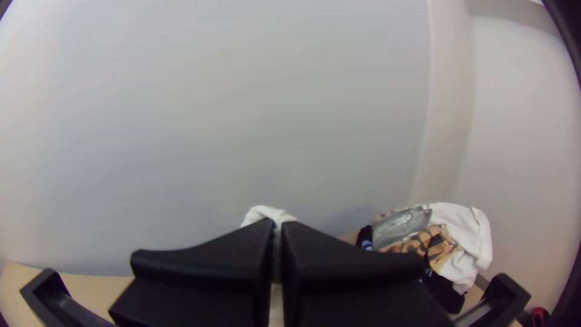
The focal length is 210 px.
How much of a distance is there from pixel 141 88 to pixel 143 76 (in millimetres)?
19

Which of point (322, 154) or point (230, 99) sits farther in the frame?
point (322, 154)

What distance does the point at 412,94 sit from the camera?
548mm

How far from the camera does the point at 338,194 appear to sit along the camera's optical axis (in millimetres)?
518

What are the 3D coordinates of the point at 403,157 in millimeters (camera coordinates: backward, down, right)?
(-618, -36, 438)

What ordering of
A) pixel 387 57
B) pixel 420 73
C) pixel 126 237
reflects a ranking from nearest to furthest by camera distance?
pixel 126 237 < pixel 387 57 < pixel 420 73

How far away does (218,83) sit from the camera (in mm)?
310

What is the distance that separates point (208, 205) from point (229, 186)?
5.3 centimetres

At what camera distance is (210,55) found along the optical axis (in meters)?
0.29

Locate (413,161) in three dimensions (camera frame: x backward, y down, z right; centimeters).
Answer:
(-65.8, -2.3, 51.1)

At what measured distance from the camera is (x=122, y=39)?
20.7 centimetres

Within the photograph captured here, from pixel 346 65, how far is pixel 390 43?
0.666 feet

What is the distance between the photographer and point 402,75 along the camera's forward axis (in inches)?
19.69

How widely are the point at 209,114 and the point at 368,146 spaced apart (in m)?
0.41

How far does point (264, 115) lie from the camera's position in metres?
0.36

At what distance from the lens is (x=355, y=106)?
45.2 cm

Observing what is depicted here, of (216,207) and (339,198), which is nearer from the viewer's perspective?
(216,207)

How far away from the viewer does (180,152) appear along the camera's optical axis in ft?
1.05

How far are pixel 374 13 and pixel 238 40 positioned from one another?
381mm

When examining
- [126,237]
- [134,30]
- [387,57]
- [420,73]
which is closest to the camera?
[134,30]

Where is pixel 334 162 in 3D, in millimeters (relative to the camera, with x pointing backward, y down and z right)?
(-476, -12, 137)

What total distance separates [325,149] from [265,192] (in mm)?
160

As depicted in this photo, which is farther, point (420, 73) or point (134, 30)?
point (420, 73)
